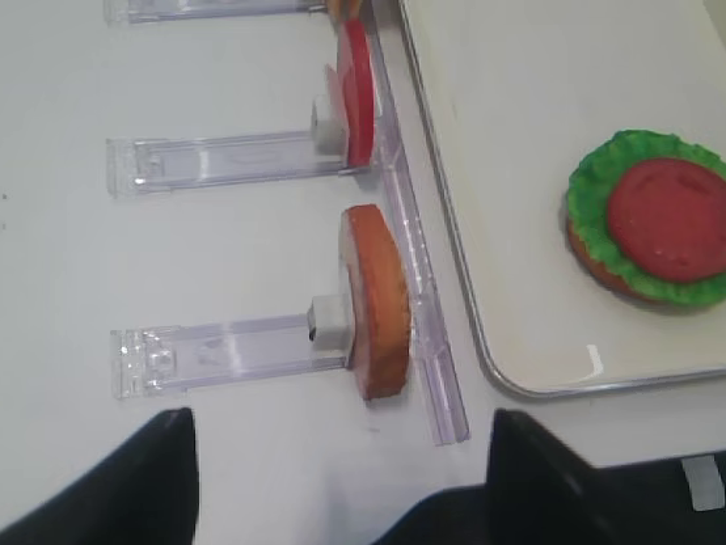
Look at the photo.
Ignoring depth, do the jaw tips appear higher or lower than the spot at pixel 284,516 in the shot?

higher

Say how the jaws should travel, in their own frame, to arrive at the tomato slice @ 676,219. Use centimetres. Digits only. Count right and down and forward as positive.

20, 3, 26

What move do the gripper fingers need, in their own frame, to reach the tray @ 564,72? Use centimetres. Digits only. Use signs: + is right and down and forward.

16, -4, 37

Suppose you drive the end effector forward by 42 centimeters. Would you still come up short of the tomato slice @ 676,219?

no

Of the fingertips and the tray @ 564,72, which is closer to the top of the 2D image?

the tray @ 564,72

